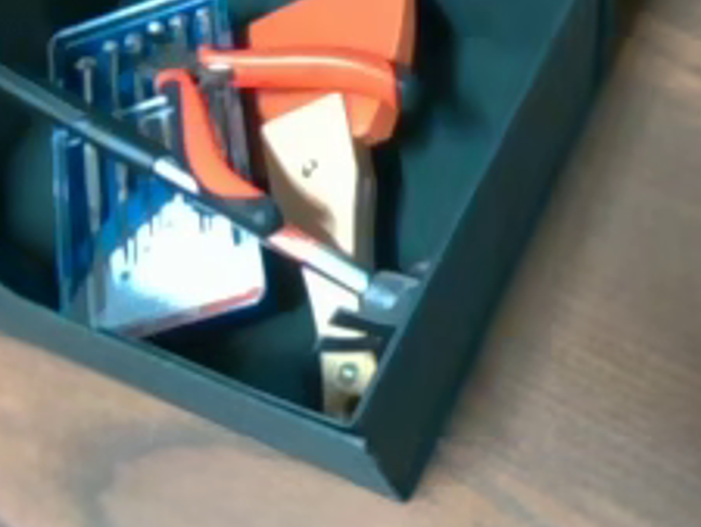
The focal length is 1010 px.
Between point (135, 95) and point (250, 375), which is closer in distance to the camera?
point (250, 375)

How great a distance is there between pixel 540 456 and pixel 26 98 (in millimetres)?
205

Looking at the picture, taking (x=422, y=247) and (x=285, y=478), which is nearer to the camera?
(x=285, y=478)

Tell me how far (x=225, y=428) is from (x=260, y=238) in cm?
7.0

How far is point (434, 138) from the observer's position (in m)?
0.386

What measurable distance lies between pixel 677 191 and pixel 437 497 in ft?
0.468

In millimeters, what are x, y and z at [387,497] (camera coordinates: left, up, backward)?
(-13, -75, -325)

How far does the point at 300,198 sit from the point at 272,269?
0.031m

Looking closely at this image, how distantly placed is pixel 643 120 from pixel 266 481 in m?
0.192

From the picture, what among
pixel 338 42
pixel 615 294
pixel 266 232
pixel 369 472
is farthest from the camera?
pixel 338 42

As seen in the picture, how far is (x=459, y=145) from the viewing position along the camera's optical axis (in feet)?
1.257

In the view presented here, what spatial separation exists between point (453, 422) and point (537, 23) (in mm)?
151

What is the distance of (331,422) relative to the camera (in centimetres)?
26.0

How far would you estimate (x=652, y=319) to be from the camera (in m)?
0.343

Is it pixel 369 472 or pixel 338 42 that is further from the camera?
pixel 338 42

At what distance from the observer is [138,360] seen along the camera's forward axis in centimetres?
30.2

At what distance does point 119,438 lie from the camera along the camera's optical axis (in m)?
0.358

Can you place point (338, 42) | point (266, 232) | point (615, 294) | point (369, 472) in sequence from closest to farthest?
point (369, 472)
point (266, 232)
point (615, 294)
point (338, 42)

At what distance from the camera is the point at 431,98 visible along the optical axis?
394mm

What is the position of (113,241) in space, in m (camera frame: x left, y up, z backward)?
(0.080, 0.007, -0.374)

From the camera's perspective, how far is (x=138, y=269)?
1.205ft

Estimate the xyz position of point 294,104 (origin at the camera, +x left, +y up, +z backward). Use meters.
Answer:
(0.018, 0.056, -0.371)

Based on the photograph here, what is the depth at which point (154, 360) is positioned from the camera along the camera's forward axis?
0.954 ft
